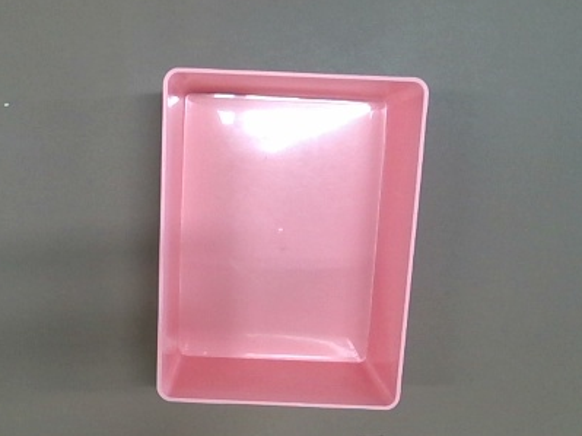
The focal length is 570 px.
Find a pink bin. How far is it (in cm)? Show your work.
Position in the image: (292, 168)
Opposite edges: (282, 403), (296, 73)
Size in the image = √((296 - 282)² + (403 - 73)²) = 330 px
Physical size ≈ 32.5 cm
Depth = focal length · physical size / size in the image = 570 · 32.5 / 330 = 56.1 cm
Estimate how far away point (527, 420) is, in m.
0.663
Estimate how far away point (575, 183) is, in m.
0.614
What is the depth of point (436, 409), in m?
0.663
